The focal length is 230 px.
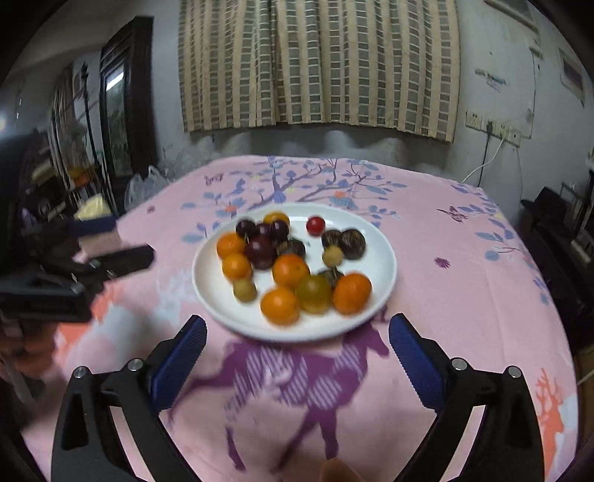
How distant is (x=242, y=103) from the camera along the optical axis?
2.874 ft

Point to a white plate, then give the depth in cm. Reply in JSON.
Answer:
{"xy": [375, 256], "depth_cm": 29.7}

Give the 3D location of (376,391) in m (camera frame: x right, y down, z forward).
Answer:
(0.070, 0.125, 0.170)

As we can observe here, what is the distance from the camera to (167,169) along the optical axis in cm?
128.4

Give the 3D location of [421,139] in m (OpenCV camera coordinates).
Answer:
(0.570, -0.524, 0.859)

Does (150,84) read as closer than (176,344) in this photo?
No

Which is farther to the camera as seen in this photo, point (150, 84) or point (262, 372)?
point (150, 84)

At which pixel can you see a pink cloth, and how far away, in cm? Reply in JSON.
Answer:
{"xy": [464, 281], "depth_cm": 25.8}

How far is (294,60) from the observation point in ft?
2.26

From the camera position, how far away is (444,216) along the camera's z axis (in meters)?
0.40

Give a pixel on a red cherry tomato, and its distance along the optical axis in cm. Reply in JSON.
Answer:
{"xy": [315, 225], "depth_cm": 34.4}

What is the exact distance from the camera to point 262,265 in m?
0.28

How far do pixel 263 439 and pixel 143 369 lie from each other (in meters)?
0.14

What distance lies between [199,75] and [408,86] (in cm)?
105.6

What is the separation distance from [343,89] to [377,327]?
1.00 m

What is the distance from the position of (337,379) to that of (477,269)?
271mm

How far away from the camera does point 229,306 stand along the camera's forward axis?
248 millimetres

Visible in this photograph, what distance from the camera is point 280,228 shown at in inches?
11.64

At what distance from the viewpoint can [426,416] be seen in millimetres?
140
